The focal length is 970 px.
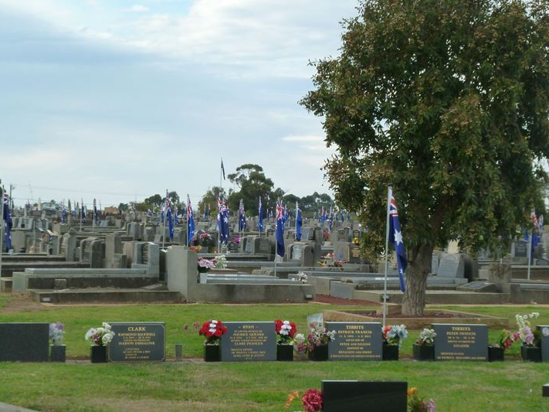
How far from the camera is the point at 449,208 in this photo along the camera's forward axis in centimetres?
2110

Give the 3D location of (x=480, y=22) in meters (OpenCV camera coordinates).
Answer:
(4.38, -3.89, 20.54)

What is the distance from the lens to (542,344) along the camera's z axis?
16.2m

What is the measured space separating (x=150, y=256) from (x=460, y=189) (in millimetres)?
11679

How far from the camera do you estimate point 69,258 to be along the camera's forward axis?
3738 centimetres

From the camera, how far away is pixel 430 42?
2059 cm

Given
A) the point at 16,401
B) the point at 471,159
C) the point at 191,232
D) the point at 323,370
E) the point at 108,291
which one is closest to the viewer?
the point at 16,401

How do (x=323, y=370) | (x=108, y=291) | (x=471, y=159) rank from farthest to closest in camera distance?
(x=108, y=291) > (x=471, y=159) > (x=323, y=370)

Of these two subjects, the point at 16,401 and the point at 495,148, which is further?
the point at 495,148

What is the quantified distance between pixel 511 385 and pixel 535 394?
28.6 inches

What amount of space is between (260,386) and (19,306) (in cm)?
1312

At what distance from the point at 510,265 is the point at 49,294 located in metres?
19.4

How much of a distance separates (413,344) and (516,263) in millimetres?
30941

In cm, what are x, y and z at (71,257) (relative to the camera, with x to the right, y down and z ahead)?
(-783, 197, 3738)

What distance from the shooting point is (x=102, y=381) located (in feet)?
41.2

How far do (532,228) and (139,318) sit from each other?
8.80 meters

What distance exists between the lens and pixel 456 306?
27047 millimetres

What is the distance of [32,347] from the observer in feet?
46.7

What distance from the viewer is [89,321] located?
20.2 m

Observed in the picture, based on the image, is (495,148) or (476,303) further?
(476,303)

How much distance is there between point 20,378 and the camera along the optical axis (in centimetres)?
1256

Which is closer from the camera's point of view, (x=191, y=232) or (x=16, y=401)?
(x=16, y=401)

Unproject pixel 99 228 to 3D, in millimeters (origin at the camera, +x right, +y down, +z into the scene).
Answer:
(-13718, 1754, 75883)
